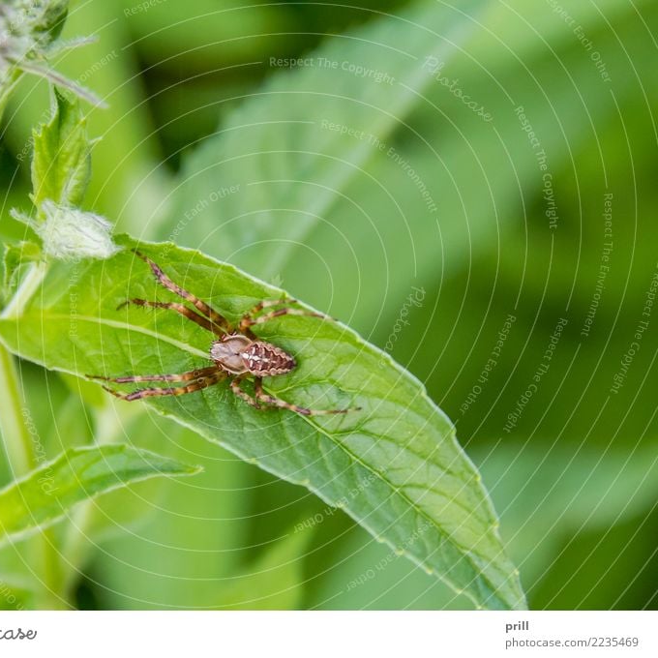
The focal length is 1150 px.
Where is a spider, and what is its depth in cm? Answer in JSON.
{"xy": [224, 352], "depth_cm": 12.1}
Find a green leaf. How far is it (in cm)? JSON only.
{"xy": [311, 453], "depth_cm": 11.6}
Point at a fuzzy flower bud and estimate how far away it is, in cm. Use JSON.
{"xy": [72, 232], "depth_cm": 11.2}
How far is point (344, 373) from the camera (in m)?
0.115
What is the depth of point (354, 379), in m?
0.115
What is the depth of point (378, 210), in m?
0.138
